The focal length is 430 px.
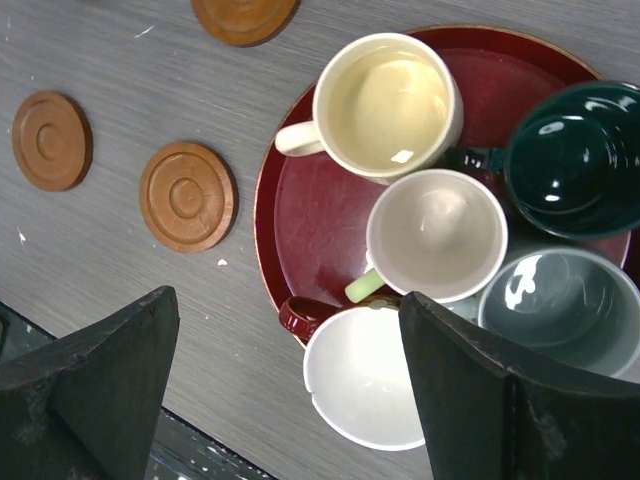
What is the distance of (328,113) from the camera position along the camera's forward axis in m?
0.309

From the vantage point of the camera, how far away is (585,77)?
304mm

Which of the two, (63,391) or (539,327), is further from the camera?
(539,327)

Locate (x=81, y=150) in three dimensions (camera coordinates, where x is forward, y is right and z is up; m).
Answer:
(0.451, -0.257, 0.096)

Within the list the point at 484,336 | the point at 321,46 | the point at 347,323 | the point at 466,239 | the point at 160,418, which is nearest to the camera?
the point at 484,336

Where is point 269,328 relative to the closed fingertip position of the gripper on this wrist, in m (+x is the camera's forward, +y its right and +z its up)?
(0.278, -0.039, -0.068)

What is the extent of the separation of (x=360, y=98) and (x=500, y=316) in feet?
0.687

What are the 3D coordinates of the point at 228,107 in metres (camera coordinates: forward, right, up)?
(0.405, -0.087, 0.125)

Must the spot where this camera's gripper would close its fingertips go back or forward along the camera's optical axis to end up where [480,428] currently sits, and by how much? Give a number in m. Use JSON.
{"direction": "back", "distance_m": 0.062}

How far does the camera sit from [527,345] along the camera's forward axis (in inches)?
13.46

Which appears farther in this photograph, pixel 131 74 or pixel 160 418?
pixel 160 418

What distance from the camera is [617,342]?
0.277m

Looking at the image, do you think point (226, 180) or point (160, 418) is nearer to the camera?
point (226, 180)

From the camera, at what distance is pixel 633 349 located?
25.9 cm

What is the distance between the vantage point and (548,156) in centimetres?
32.5

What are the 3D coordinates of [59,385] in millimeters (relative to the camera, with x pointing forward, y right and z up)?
(72, -46, -25)

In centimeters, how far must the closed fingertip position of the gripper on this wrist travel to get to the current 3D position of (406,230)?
16.5

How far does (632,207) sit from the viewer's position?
0.268 metres

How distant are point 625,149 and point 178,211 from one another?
37.1cm

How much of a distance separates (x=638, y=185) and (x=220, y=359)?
15.06 inches

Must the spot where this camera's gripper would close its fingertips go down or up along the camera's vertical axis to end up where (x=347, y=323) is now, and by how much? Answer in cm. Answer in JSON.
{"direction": "down", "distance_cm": 4.0}

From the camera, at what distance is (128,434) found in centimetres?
10.2

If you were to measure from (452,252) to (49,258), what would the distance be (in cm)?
46.1

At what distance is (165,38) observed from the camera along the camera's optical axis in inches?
16.29

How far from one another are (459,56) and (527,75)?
0.169 ft

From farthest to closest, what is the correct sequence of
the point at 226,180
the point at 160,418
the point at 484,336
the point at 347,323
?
the point at 160,418, the point at 226,180, the point at 347,323, the point at 484,336

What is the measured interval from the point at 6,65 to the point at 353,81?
1.380 ft
